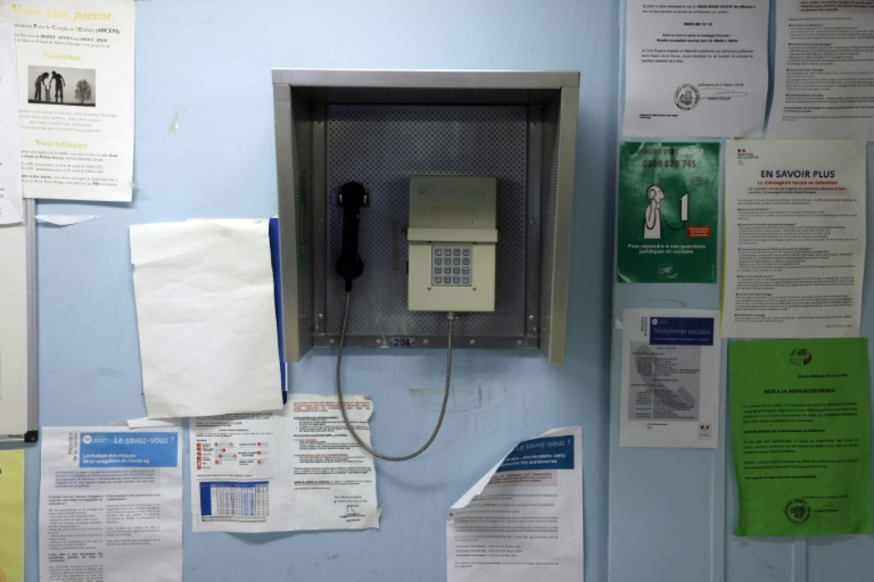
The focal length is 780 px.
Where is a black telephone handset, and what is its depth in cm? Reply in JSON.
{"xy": [351, 231], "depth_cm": 115.5}
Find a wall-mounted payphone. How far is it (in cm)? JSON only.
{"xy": [423, 210], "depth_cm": 112.9}
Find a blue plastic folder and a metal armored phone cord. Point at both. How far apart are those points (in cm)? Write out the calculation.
Blue plastic folder: pixel (277, 298), depth ≈ 120.0 cm
Metal armored phone cord: pixel (344, 408), depth ≈ 121.3 cm
Difference in the image plane ≈ 19.9 cm
Depth difference = 121.3 − 120.0 = 1.3 cm
Straight-line distance = √(difference in the image plane² + depth difference²) = √(19.9² + 1.3²) = 19.9 cm
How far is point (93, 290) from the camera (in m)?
1.211
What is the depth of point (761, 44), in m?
1.163
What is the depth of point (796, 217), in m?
1.181
